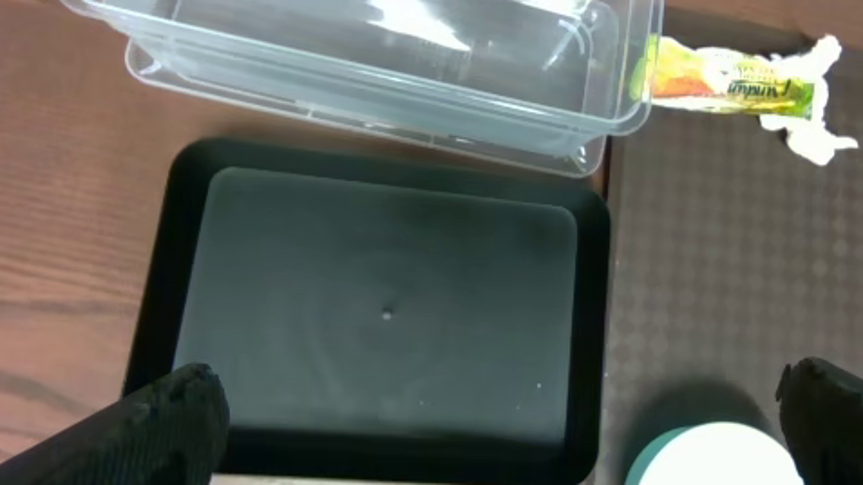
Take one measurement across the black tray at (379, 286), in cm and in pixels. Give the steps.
Physical size ≈ 28.7 cm
Edge pixels: (146, 295), (601, 354)
Size in pixels = √((601 - 146)² + (354 - 295)²) = 459 px
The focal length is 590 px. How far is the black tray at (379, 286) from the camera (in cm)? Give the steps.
Distance from the camera = focal length × physical size / size in pixels = 590 × 28.7 / 459 = 36.9 cm
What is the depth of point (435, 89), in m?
0.316
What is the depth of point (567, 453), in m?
0.378
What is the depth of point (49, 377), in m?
0.342
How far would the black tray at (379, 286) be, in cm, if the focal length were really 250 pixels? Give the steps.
Distance from the camera = focal length × physical size / size in pixels = 250 × 28.7 / 459 = 15.6 cm
